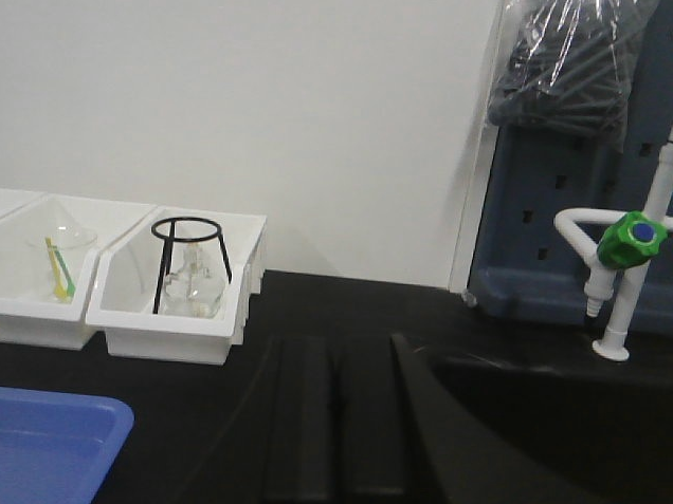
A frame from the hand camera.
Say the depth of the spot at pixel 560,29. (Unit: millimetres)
633 millimetres
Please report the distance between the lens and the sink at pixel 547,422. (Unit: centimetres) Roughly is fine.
67 centimetres
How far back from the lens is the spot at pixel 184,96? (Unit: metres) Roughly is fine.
0.75 metres
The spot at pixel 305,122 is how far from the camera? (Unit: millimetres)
754 millimetres
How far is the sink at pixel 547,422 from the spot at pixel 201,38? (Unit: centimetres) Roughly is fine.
68 centimetres
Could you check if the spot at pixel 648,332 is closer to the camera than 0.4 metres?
no
